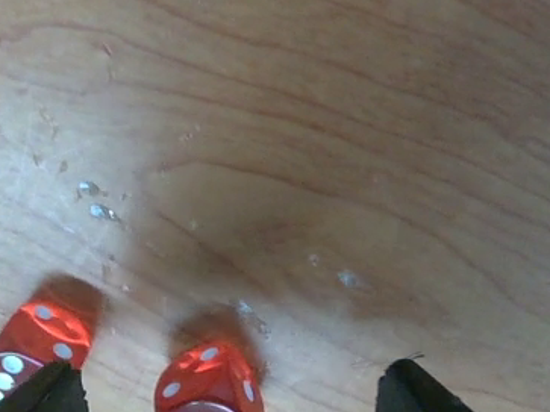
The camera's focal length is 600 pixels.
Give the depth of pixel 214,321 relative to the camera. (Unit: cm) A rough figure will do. Roughly 11 cm
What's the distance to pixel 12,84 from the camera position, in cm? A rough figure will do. Roughly 10 cm
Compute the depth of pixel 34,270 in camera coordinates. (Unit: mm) Roughly 111 mm
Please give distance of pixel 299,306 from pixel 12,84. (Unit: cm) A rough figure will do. Roughly 7 cm
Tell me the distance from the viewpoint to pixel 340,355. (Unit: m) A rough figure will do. Roughly 0.12 m
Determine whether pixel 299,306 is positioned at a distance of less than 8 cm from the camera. Nope
